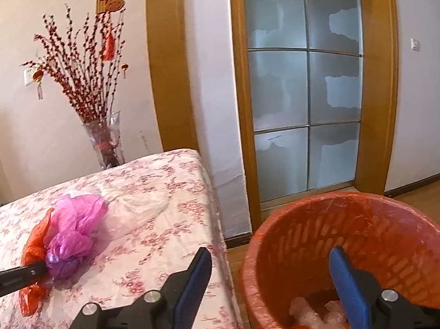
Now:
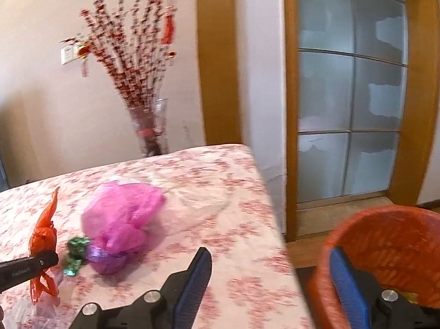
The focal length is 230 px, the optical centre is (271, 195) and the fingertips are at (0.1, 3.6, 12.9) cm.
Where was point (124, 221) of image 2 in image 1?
[72, 229]
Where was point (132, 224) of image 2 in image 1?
[79, 231]
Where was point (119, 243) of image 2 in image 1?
[68, 249]
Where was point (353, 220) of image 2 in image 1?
[286, 210]
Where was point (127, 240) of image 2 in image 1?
[74, 246]
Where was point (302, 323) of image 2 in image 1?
[220, 312]
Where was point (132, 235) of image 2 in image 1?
[79, 241]
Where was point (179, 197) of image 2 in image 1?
[124, 204]
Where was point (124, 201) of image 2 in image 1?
[73, 212]
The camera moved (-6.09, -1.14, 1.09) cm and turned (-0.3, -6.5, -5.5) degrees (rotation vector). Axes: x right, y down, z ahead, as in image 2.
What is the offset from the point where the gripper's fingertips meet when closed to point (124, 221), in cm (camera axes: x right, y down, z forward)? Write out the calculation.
In image 1: (72, 229)
Lens distortion: too large to triangulate
Depth ≈ 22.4 cm
Right of the camera ≈ -16.9 cm
Down from the camera ≈ 3.1 cm
Offset = (right, down, depth) - fingertips = (-16.9, 3.1, 22.4) - (0.1, 3.6, 12.9) = (-17.0, -0.5, 9.5) cm
Would the fingertips close on that exact spot? no
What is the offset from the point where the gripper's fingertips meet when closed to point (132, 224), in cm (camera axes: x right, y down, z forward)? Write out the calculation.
In image 1: (79, 231)
Lens distortion: too large to triangulate
Depth ≈ 23.1 cm
Right of the camera ≈ -16.2 cm
Down from the camera ≈ 3.4 cm
Offset = (right, down, depth) - fingertips = (-16.2, 3.4, 23.1) - (0.1, 3.6, 12.9) = (-16.3, -0.2, 10.2) cm
Would the fingertips close on that exact spot? no
